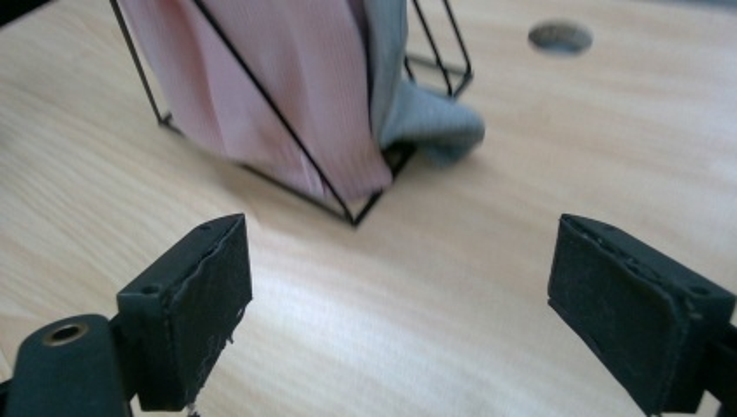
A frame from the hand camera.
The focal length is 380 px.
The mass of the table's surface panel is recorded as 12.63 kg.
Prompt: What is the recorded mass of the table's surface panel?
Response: The recorded mass of the table's surface panel is 12.63 kg.

Prompt: What's the distance to pixel [329, 370] from the camera position? Reply in plain English.
Response: The depth is 177 mm.

Prompt: How far from the camera would you say the spot at pixel [278, 79] is? Reply in plain English.
Response: Approximately 176 mm.

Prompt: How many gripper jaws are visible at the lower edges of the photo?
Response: Two jaws

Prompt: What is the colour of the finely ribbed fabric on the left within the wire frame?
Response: Pink

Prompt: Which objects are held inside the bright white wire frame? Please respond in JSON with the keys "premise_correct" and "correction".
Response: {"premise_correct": false, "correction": "The wire frame is black, not bright white; it holds pieces of fabric."}

